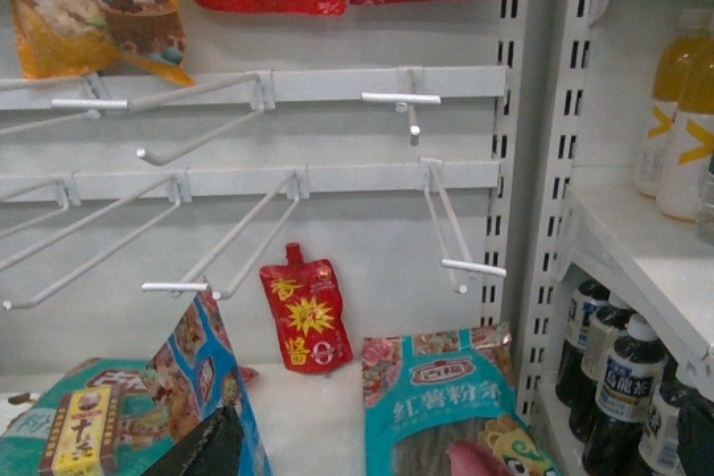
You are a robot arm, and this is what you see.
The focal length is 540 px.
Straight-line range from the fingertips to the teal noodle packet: 43.3 cm.
